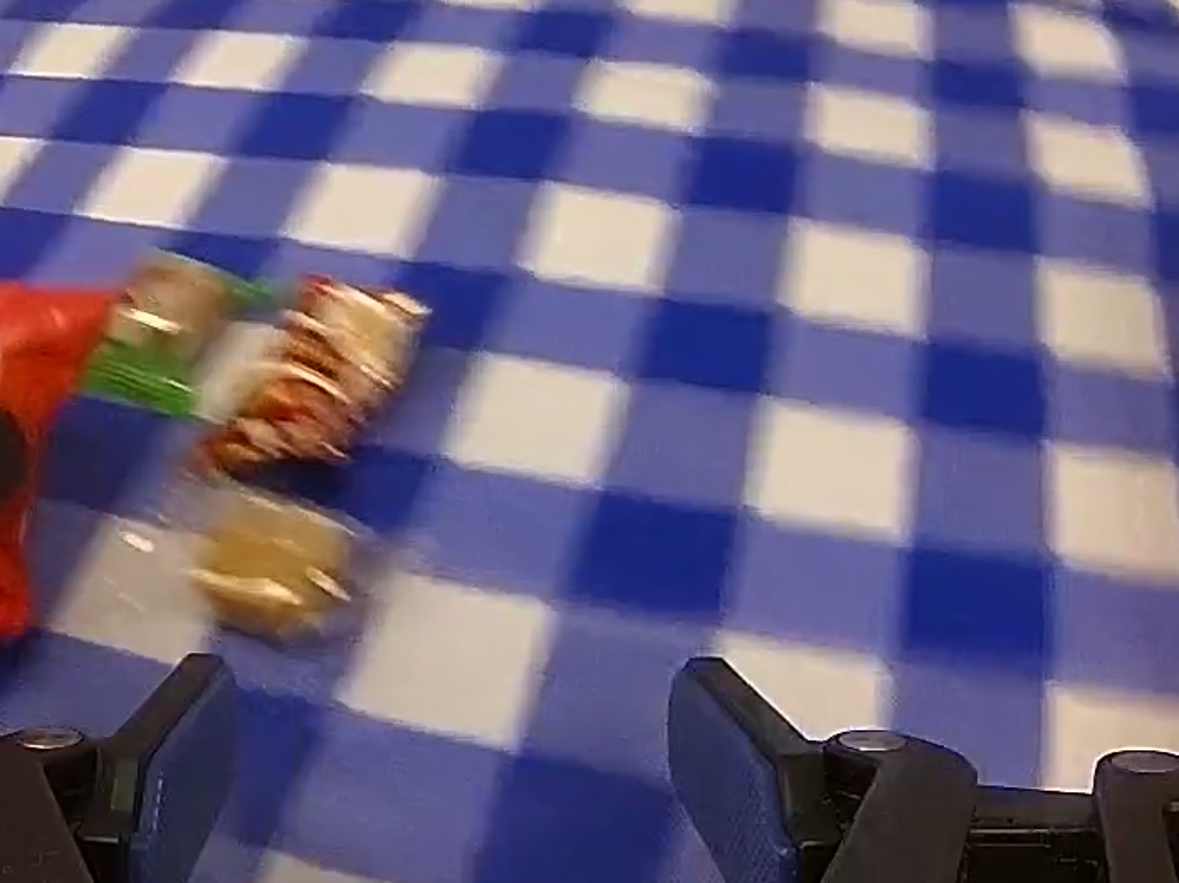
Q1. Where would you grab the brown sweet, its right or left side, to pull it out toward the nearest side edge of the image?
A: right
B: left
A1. B

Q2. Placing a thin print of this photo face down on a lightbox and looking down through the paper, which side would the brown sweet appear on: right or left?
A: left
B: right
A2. B

